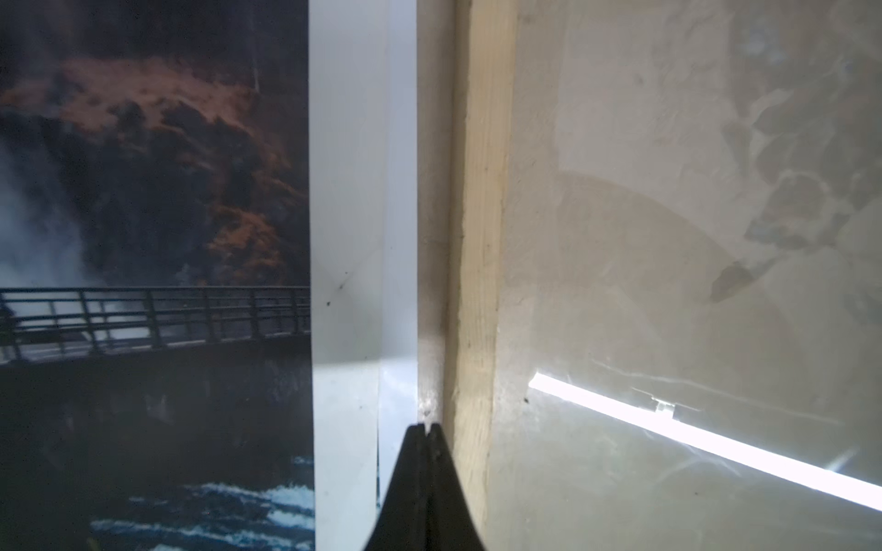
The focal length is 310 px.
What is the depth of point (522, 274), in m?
0.126
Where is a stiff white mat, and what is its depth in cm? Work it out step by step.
Pixel: (343, 191)
Edge pixels: (311, 275), (417, 275)
Size in pixels = 417 − 311 = 106 px
Physical size ≈ 3.9 cm
Depth = focal length × physical size / size in pixels = 310 × 3.9 / 106 = 11.4 cm
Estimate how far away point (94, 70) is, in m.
0.095
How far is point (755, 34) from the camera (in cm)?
11.9
